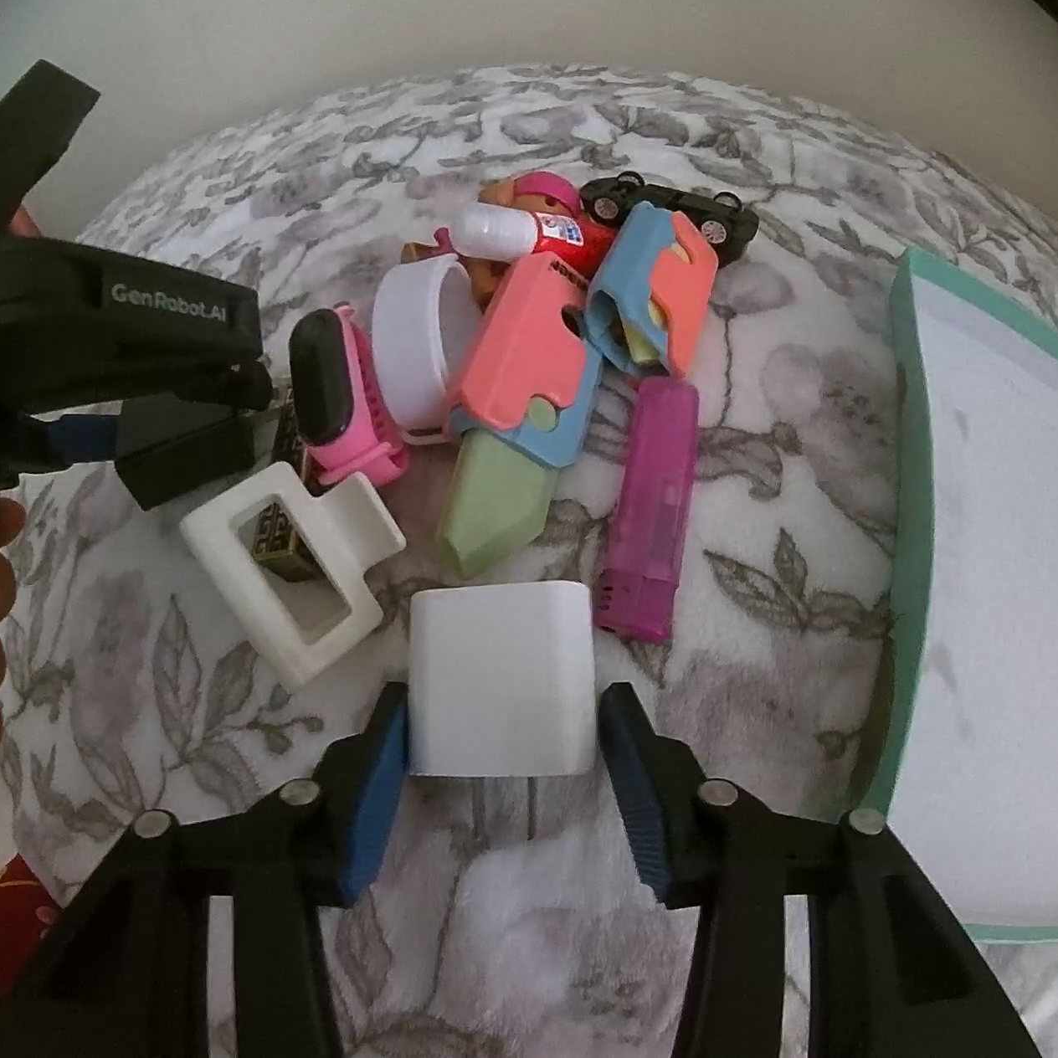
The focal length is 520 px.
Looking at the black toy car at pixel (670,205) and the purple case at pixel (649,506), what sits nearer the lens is the purple case.
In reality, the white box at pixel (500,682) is 1.6 inches wide.
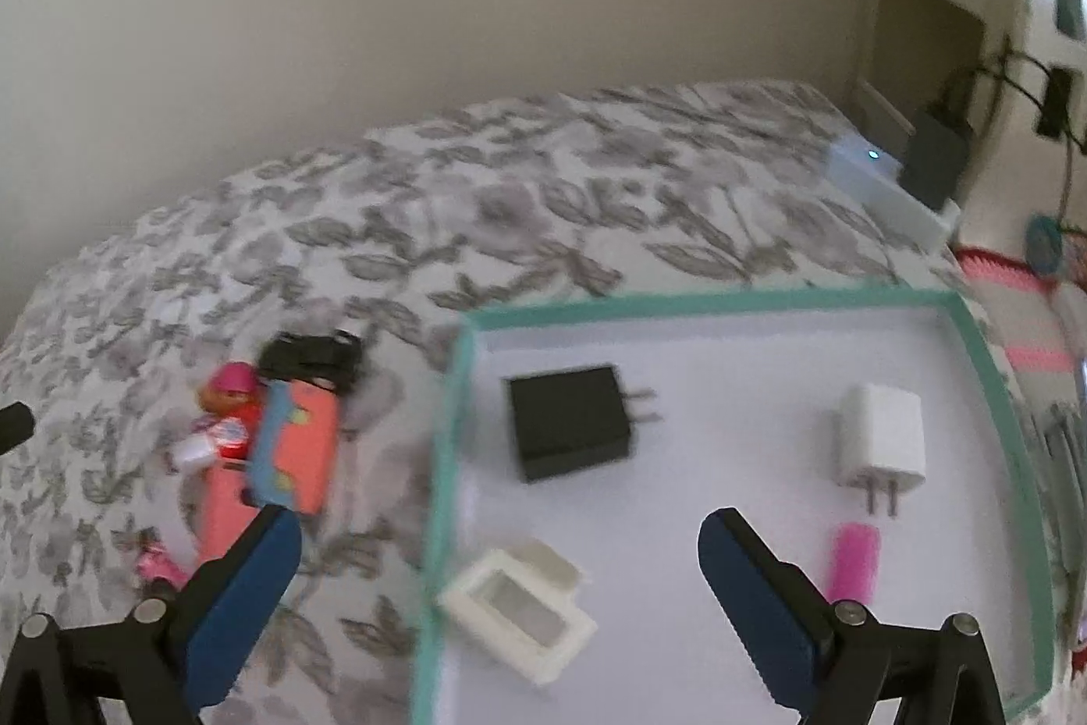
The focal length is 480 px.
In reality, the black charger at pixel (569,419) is 2.0 inches wide.
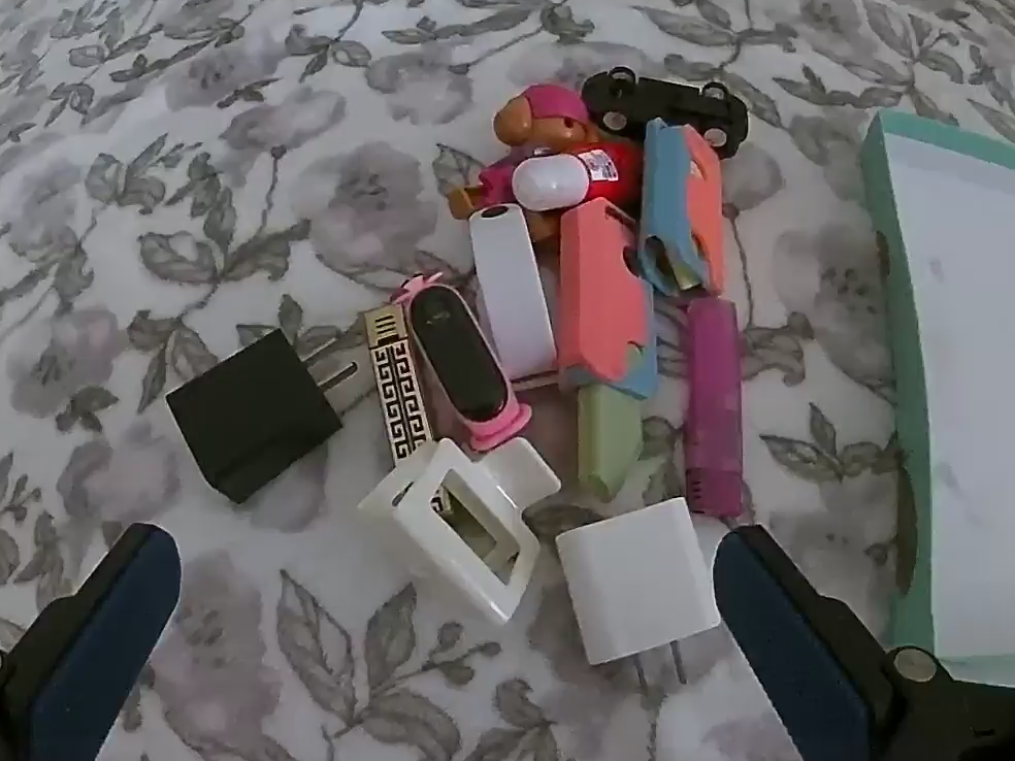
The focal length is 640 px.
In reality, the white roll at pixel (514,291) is 0.8 inches wide.
